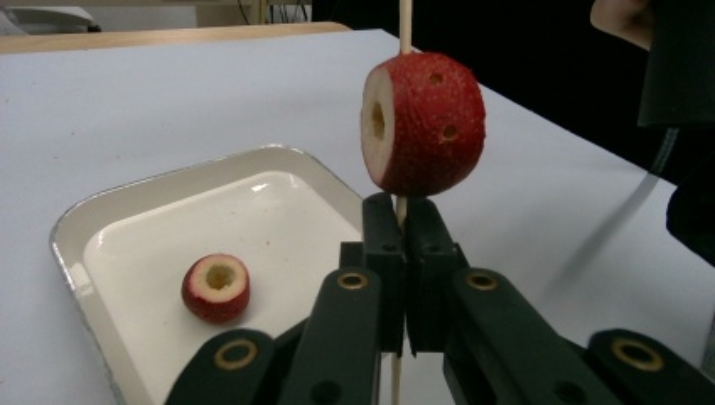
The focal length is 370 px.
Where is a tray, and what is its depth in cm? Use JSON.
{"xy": [257, 206], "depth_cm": 23.1}
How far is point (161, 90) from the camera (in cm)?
31.6
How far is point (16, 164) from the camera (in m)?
0.22
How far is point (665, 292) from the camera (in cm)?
25.2
